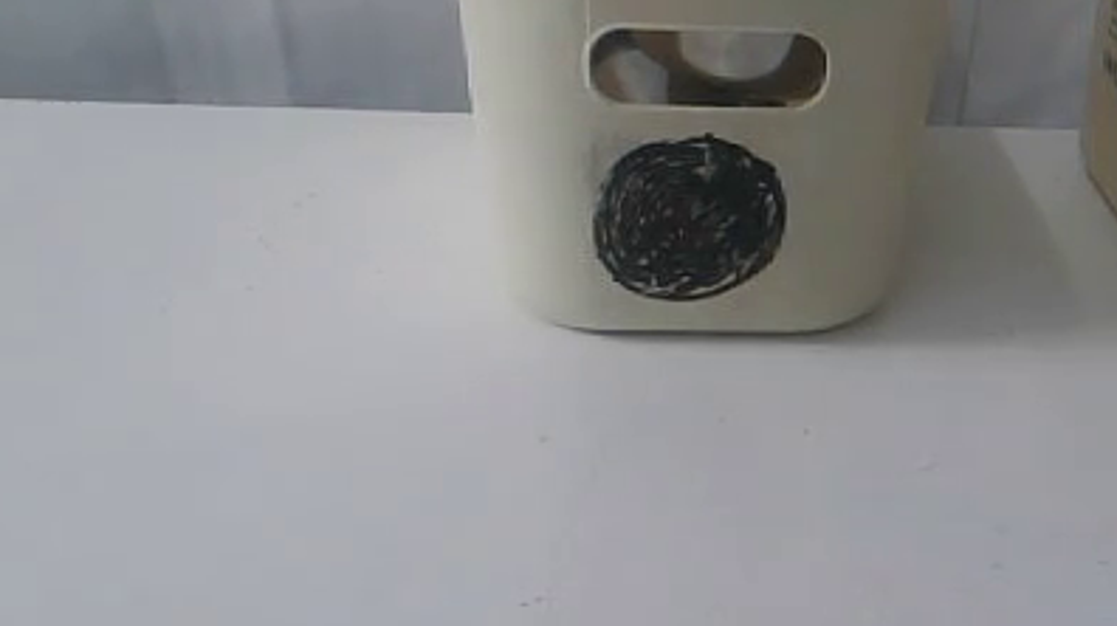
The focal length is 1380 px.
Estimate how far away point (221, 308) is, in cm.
52.6
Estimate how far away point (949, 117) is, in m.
0.785
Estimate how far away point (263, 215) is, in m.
0.593
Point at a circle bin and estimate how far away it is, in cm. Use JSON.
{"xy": [652, 218], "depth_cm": 47.9}
